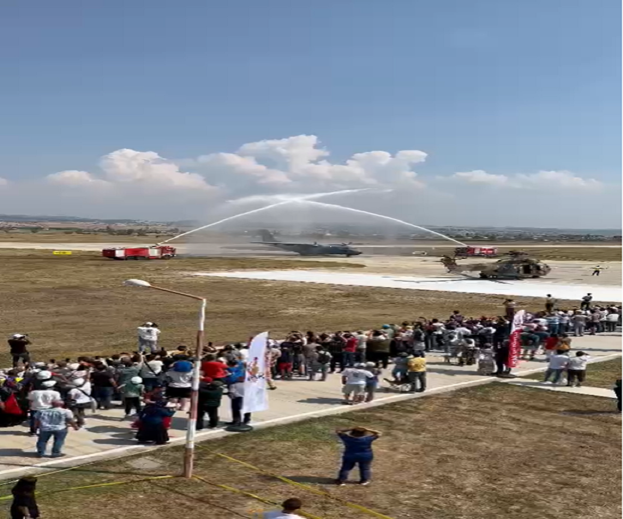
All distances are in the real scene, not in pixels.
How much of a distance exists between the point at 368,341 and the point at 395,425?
6.26 metres

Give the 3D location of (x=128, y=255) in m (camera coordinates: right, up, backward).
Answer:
(-20.77, 0.50, -74.88)

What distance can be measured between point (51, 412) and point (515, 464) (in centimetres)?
894

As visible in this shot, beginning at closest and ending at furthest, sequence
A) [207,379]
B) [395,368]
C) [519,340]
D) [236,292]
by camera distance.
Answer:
[207,379], [395,368], [519,340], [236,292]

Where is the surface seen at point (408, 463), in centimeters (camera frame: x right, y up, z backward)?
(190, -400, -1294)

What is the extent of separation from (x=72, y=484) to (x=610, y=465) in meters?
10.1

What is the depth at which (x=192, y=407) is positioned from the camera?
1196cm

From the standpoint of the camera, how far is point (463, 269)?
62.2 m

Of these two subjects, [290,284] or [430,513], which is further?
[290,284]

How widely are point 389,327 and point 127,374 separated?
1092 cm

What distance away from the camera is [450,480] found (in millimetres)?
12062

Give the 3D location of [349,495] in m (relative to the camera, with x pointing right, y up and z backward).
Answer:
(0.65, -4.03, -11.24)

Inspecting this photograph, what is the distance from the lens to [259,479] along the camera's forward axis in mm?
11820

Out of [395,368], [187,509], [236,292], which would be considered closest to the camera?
[187,509]

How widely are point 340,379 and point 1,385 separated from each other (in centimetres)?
974

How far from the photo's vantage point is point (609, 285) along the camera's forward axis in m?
54.5

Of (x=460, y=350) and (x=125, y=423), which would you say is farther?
(x=460, y=350)

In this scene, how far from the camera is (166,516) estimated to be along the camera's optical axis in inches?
400

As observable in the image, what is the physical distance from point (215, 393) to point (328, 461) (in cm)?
303

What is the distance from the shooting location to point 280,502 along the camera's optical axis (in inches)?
424

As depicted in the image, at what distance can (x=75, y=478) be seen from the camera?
11.5 meters

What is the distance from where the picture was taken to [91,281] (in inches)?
1993

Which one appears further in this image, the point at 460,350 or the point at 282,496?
the point at 460,350
